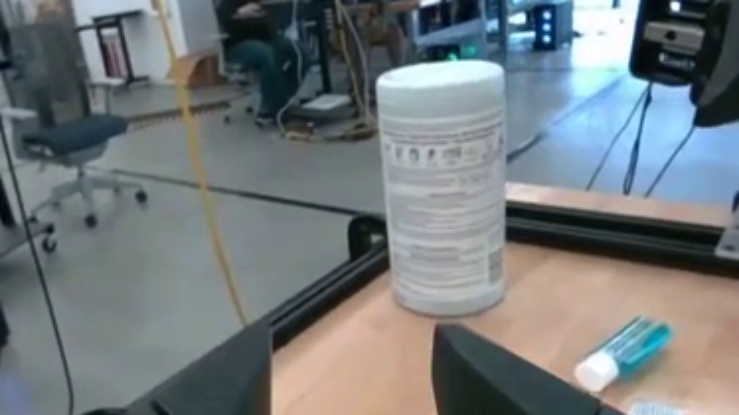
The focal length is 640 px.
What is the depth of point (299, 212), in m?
3.26
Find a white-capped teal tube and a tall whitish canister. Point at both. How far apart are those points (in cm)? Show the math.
White-capped teal tube: pixel (629, 348), depth ≈ 46.6 cm
Tall whitish canister: pixel (439, 99), depth ≈ 50.4 cm
Difference across the image ≈ 23.0 cm
Depth difference = 50.4 − 46.6 = 3.8 cm
Distance = √(difference across the image² + depth difference²) = √(23.0² + 3.8²) = 23.3 cm
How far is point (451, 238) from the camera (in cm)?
54.6
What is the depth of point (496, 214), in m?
0.56
